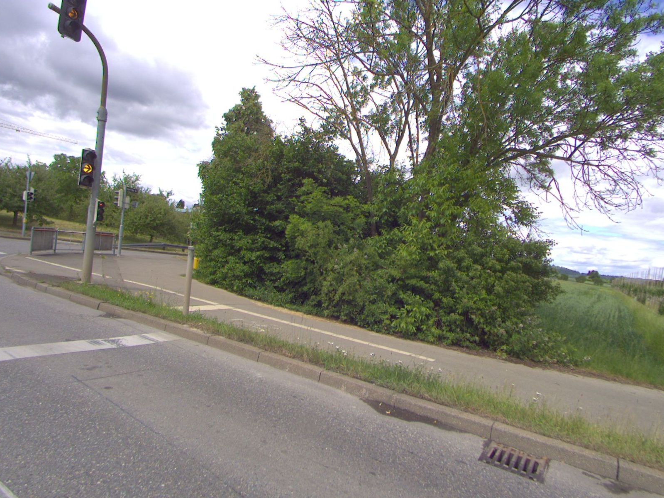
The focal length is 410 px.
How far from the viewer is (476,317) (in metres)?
9.60

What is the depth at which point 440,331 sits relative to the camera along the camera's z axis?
9748 millimetres

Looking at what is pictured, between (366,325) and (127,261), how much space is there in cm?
1342

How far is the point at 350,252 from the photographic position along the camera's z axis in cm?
1120

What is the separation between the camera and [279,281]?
12888mm

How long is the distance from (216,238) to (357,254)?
688 centimetres

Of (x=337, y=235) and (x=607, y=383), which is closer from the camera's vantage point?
(x=607, y=383)

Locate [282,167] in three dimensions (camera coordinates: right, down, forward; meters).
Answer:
(-1.75, -2.77, 14.71)

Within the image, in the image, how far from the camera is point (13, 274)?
991cm

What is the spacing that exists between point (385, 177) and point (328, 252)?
2.66 metres

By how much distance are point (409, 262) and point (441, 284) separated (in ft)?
3.25

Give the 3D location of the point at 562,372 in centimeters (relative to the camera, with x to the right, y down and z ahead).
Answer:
(499, 258, 869)

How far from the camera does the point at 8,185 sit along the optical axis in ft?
132

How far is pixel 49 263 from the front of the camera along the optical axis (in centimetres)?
1429

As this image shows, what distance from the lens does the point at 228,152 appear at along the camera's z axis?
14940 millimetres

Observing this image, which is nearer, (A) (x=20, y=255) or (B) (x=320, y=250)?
(B) (x=320, y=250)

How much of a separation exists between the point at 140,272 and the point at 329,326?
938cm

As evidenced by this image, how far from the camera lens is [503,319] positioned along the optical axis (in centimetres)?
993

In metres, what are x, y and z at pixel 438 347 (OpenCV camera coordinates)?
(2.50, 2.22, 9.48)

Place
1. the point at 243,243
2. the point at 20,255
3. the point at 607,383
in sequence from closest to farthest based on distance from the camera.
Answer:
1. the point at 607,383
2. the point at 243,243
3. the point at 20,255

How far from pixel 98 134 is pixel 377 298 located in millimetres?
7701

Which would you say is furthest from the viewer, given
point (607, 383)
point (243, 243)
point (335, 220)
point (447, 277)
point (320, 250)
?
point (243, 243)

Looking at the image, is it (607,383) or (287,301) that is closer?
(607,383)
